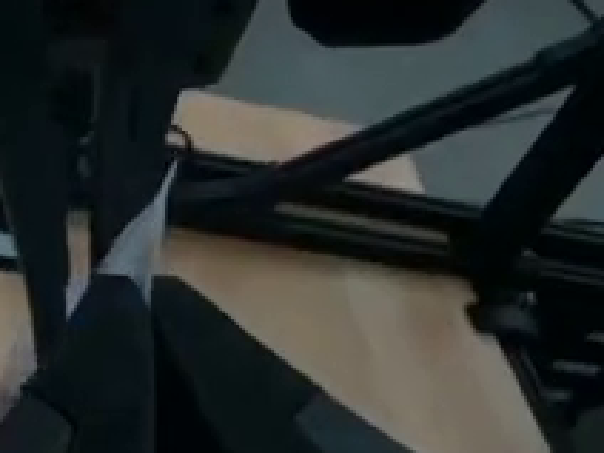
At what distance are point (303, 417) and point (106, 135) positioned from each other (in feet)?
0.346

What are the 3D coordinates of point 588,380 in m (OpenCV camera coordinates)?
(0.241, 0.133, 0.910)

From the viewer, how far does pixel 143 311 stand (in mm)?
92

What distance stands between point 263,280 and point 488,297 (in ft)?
0.626

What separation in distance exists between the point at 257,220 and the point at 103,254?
1.789ft

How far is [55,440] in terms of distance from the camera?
2.56 inches

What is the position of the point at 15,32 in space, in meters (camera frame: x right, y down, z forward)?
(-0.052, -0.035, 0.161)

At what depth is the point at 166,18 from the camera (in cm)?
17.0

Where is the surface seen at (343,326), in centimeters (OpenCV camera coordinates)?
(2.4, 7.0, 69.1)

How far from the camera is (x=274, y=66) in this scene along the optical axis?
2511mm

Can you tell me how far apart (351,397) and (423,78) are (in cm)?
223.3

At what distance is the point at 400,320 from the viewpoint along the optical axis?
0.724 m

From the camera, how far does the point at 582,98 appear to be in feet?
2.267

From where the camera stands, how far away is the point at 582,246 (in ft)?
2.847

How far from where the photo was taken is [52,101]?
17.8 cm

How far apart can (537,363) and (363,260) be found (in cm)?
16.6

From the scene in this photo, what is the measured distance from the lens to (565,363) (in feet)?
2.942
